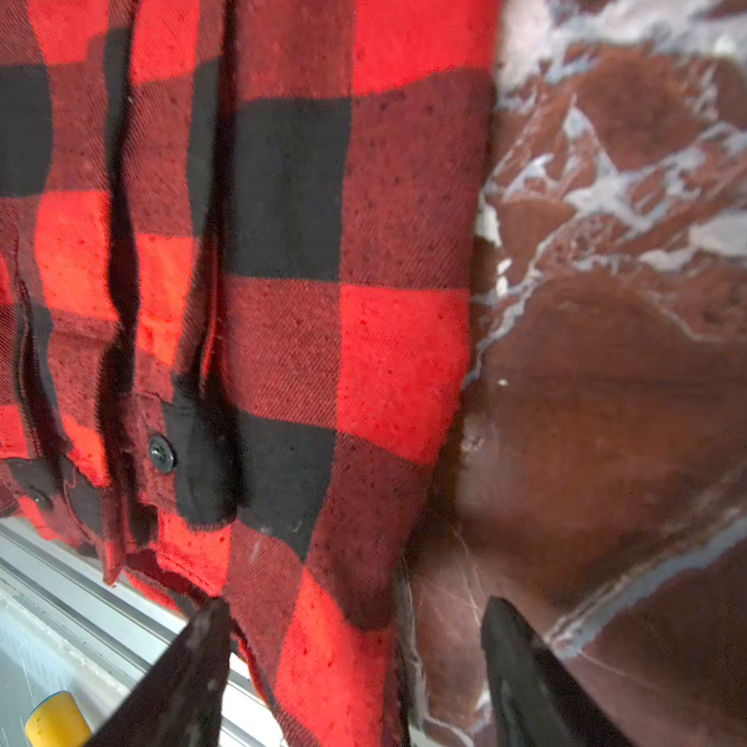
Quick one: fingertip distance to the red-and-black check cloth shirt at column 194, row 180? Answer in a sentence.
The red-and-black check cloth shirt at column 194, row 180 is located 4.3 in from the end effector's fingertips.
